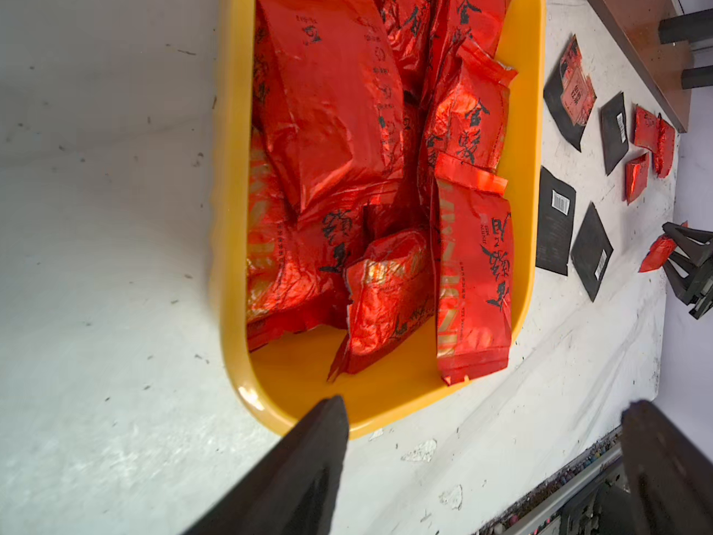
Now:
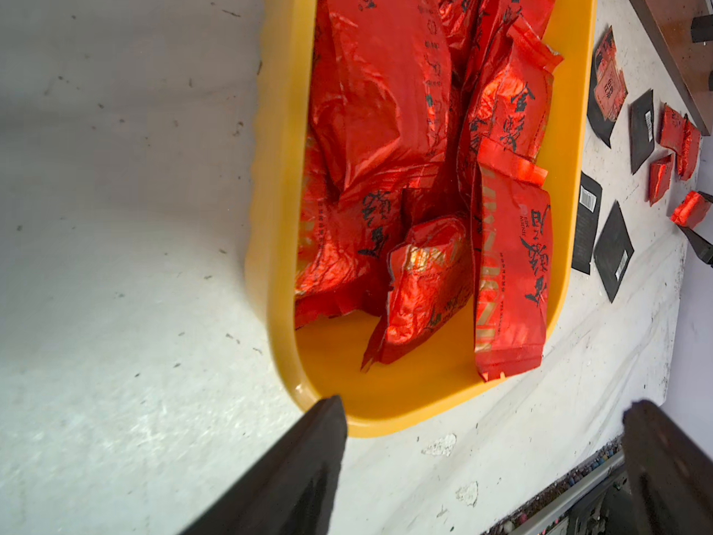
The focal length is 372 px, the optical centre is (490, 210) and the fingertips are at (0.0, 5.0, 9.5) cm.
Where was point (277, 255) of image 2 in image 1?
[227, 278]
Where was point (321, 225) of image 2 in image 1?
[280, 246]
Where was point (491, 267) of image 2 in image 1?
[451, 276]
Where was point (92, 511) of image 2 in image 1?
[67, 532]
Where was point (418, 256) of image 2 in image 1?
[376, 270]
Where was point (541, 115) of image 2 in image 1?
[498, 127]
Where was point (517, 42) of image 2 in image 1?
[466, 61]
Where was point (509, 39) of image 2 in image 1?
[459, 59]
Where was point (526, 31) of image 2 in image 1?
[476, 50]
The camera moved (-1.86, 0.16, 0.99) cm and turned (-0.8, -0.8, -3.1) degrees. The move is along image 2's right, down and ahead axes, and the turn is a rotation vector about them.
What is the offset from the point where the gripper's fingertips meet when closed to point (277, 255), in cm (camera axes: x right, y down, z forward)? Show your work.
In image 1: (227, 278)
Lens distortion: small
Without the rotation = (227, 278) rotated by (0.8, 0.8, 3.1) degrees = (232, 258)
Parallax in x = 232 - 277 = -45 px
Pixels from centre = 232 - 490 = -258 px
Depth = (focal length * move right - pixels from centre * move ahead) / parallax = (372 * (-1.86) - (-258) * 0.99) / (-45) = (-691.92 - (-255.42)) / (-45) = -436.5 / (-45) = 9.7 cm
Right of the camera = (x - centre x) * depth / focal length = (277 - 490) * 9.7 / 372 = -5.6 cm
Down from the camera = (y - centre y) * depth / focal length = (255 - 210) * 9.7 / 372 = 1.2 cm
From the fingertips = (right, down, depth) - fingertips = (-5.6, 1.2, 9.7) - (0.0, 5.0, 9.5) = (-5.6, -3.8, 0.2) cm
If I closed now, would that point be between the fingertips? no
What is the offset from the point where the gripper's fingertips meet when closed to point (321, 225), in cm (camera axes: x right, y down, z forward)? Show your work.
In image 1: (280, 246)
Lens distortion: small
Without the rotation = (280, 246) rotated by (0.8, 0.8, 3.1) degrees = (286, 229)
Parallax in x = 286 - 321 = -35 px
Pixels from centre = 286 - 490 = -204 px
Depth = (focal length * move right - pixels from centre * move ahead) / parallax = (372 * (-1.86) - (-204) * 0.99) / (-35) = (-691.92 - (-201.96)) / (-35) = -489.96 / (-35) = 14.0 cm
Right of the camera = (x - centre x) * depth / focal length = (321 - 490) * 14.0 / 372 = -6.4 cm
Down from the camera = (y - centre y) * depth / focal length = (225 - 210) * 14.0 / 372 = 0.6 cm
From the fingertips = (right, down, depth) - fingertips = (-6.4, 0.6, 14.0) - (0.0, 5.0, 9.5) = (-6.4, -4.4, 4.5) cm
If I closed now, would that point be between the fingertips? no
